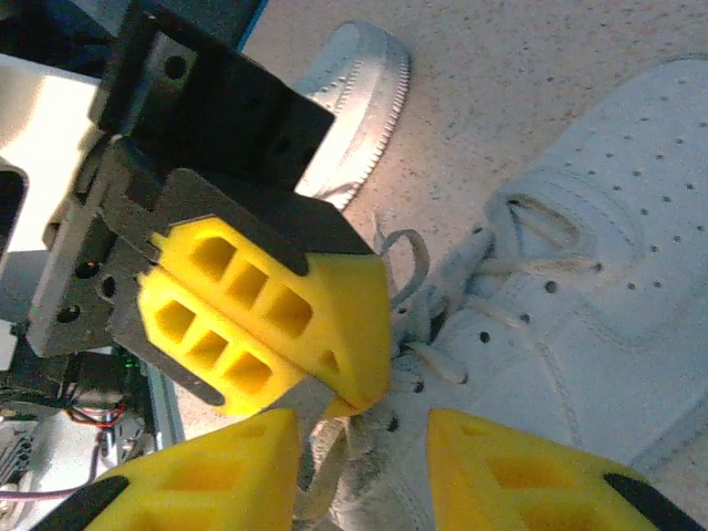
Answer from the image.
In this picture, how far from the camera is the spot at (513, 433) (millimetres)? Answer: 77 millimetres
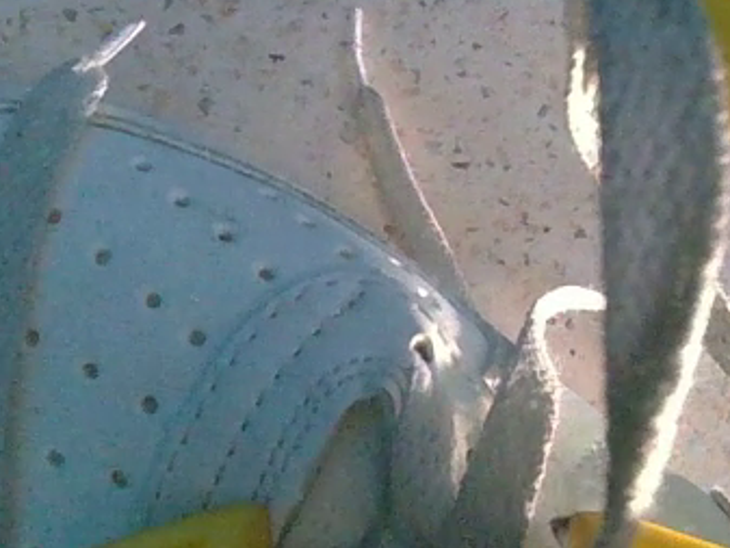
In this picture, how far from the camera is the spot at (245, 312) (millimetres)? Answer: 100 millimetres
